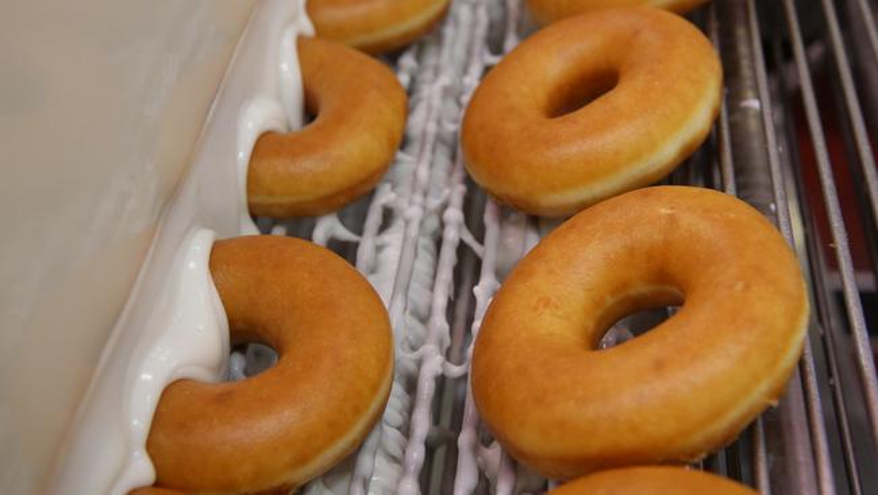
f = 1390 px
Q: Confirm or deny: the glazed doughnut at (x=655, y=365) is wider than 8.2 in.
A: No.
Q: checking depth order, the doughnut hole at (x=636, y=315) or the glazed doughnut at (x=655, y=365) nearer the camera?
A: The glazed doughnut.
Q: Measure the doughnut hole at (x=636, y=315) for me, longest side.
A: 0.028 m.
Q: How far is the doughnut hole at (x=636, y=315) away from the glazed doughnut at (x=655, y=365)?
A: 0.067 m.
